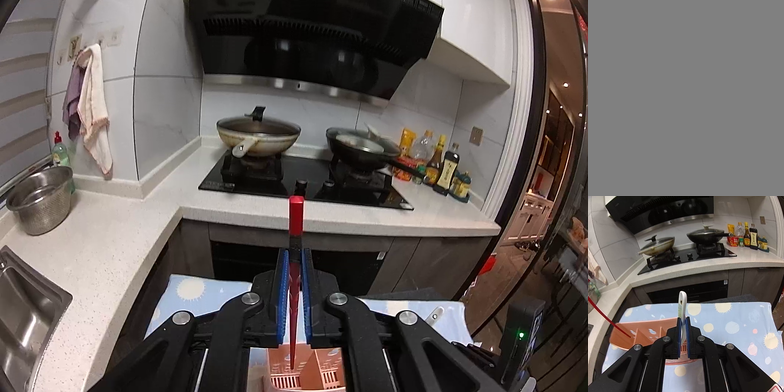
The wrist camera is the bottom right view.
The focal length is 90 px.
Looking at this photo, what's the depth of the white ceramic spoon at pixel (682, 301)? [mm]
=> Close to 106 millimeters.
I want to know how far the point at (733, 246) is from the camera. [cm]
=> The depth is 76 centimeters.
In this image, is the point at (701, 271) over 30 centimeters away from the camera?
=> yes
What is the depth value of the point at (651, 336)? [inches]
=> Roughly 8 inches from the viewpoint.
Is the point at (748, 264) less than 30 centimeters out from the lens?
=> no
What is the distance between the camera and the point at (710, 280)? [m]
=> The point at (710, 280) sits about 0.58 meters away.
